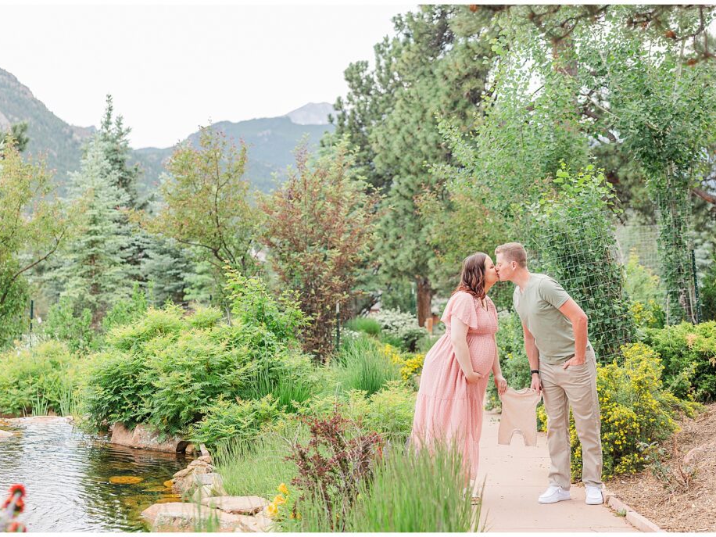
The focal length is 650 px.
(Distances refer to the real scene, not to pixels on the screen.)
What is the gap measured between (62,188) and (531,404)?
3220 centimetres

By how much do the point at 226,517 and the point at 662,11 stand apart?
5.91 meters

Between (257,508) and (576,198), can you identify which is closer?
(257,508)

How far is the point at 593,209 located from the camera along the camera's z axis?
21.4 ft

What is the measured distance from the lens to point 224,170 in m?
13.0

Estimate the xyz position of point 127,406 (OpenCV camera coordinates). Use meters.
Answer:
(-2.38, 1.42, 6.69)

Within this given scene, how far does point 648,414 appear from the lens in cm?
482

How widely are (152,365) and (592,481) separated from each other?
4266 mm

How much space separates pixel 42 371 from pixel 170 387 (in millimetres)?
3441

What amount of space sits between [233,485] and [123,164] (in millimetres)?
20846

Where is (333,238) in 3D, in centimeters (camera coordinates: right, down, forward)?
(-38, -46, 1015)

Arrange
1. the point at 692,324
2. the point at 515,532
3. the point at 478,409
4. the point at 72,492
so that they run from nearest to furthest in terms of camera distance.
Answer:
1. the point at 515,532
2. the point at 478,409
3. the point at 72,492
4. the point at 692,324

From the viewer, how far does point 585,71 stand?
7.75m

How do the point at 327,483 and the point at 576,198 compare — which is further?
the point at 576,198

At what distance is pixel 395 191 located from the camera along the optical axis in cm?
1787

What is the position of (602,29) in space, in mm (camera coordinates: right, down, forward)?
(2812, -2756, 7587)

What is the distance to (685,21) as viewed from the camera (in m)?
6.90

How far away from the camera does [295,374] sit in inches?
264

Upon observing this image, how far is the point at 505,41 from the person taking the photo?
762 cm

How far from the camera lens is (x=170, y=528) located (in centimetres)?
386

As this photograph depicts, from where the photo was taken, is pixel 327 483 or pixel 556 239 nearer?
pixel 327 483

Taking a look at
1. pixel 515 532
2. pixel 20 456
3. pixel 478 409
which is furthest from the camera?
pixel 20 456

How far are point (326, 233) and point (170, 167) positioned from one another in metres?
3.77
